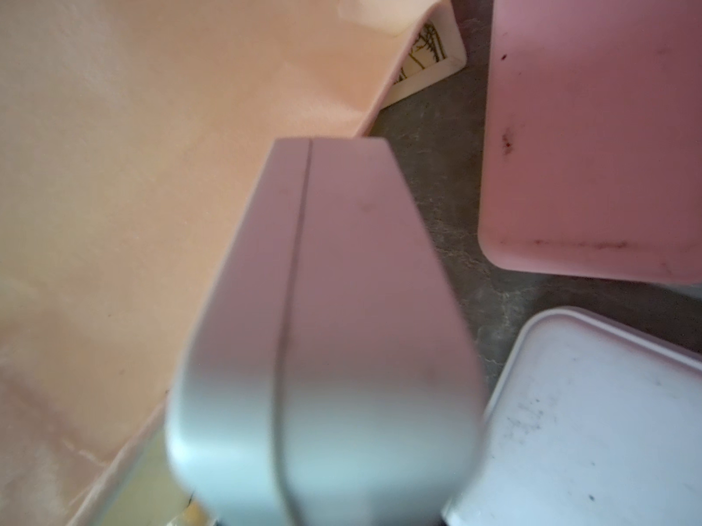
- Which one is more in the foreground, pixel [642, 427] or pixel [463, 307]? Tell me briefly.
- Comparing pixel [642, 427] with pixel [463, 307], the nearer to the camera is pixel [642, 427].
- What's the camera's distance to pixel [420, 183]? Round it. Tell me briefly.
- Seen from the camera, pixel [420, 183] lies at a depth of 0.23m.
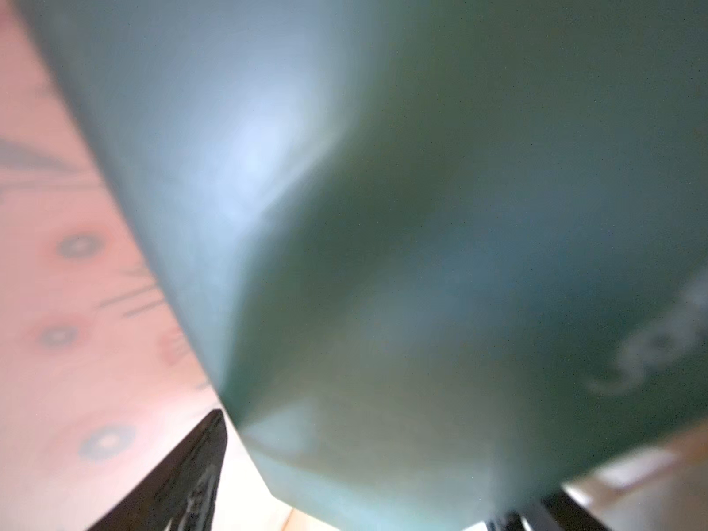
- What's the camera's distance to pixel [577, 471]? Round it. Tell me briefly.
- Seen from the camera, pixel [577, 471] lies at a depth of 0.07m.
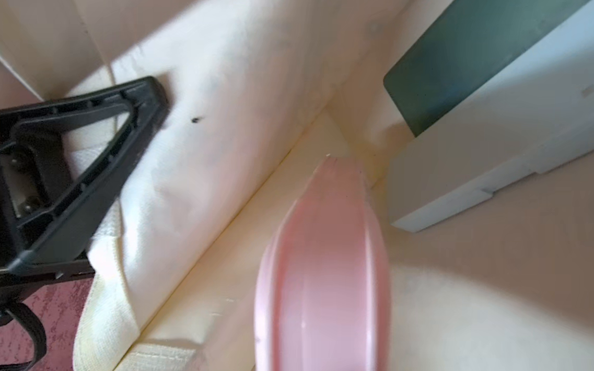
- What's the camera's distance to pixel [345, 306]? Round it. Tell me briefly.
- Seen from the camera, pixel [345, 306] lies at a depth of 0.08m.
